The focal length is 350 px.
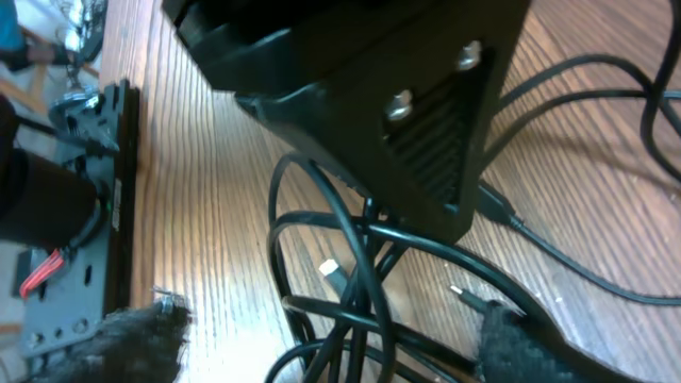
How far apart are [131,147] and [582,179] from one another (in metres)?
0.365

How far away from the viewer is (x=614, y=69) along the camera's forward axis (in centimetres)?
23.4

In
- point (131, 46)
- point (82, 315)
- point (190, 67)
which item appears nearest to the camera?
point (82, 315)

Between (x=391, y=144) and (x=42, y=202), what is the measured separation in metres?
0.263

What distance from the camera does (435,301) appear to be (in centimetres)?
20.7

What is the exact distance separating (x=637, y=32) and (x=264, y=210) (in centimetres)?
29.6

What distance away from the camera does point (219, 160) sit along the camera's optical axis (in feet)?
0.980

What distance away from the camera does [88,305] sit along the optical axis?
243 millimetres

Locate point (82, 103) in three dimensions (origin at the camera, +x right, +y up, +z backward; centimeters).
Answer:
(-25.3, 8.5, -33.8)

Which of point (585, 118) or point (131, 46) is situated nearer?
point (585, 118)

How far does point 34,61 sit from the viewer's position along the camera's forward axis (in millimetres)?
1564

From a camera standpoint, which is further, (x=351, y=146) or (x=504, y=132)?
(x=504, y=132)

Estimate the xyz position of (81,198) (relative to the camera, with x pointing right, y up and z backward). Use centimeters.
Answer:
(-19.3, -0.7, -25.7)

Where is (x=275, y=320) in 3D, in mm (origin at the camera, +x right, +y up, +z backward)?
(-42, -87, -229)

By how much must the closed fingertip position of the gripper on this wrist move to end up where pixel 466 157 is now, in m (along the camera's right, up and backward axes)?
(0.037, 0.044, -0.003)

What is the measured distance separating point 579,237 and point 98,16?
2739mm

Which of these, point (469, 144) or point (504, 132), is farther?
point (504, 132)

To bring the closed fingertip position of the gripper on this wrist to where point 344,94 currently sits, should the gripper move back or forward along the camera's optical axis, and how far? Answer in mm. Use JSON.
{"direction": "back", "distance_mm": 34}

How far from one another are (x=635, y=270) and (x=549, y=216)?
0.049 m

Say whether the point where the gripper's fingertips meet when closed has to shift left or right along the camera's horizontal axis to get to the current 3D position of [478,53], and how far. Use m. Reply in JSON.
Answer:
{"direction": "right", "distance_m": 0.032}

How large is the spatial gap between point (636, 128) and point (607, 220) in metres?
0.067

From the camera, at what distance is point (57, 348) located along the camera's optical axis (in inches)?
9.35

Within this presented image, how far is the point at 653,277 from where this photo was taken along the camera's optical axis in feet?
0.598

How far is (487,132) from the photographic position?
9.7 cm

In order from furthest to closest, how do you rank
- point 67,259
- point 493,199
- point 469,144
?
1. point 67,259
2. point 493,199
3. point 469,144

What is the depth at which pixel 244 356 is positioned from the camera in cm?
22.5

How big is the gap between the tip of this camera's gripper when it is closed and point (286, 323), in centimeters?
14.5
